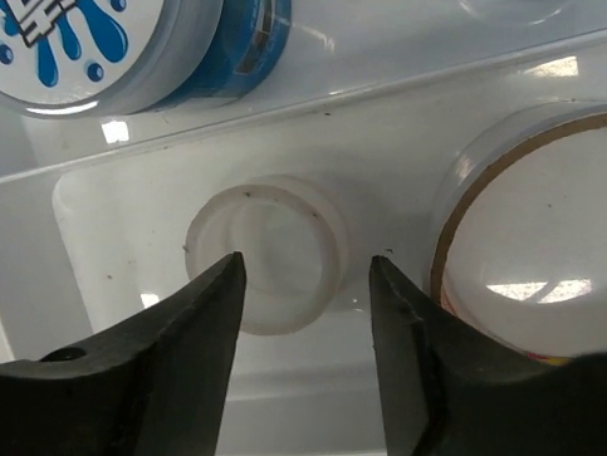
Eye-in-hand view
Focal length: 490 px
Depth-wise, which is further back, pixel (68, 258) or pixel (28, 76)? Return JSON. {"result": "pixel (68, 258)"}
For this image, determine the depth of pixel (182, 173). Measure in centimeters. Return JSON. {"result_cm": 17.4}
How far is pixel (509, 282) beyond pixel (118, 35) as seen from the camera? Measure in centimeters. Return JSON. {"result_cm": 5.8}
How far does pixel (182, 190) lie from the point of view of this shot? Measure in centimeters. Return JSON. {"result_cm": 17.5}
depth from camera for pixel (182, 332)
Measure in centimeters. Return JSON. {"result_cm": 9.0}
